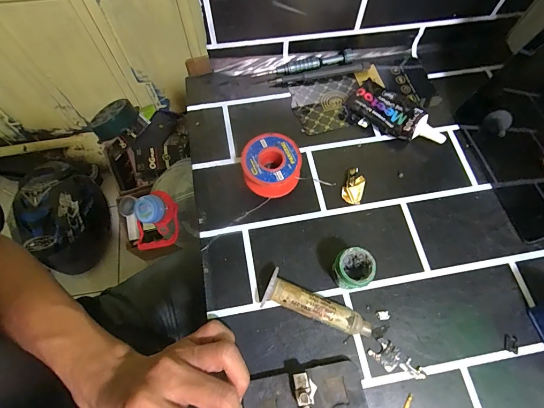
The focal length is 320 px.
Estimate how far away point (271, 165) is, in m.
0.287
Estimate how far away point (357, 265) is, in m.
0.245
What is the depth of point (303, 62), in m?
0.346
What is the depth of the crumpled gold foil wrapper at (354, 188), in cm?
30.4
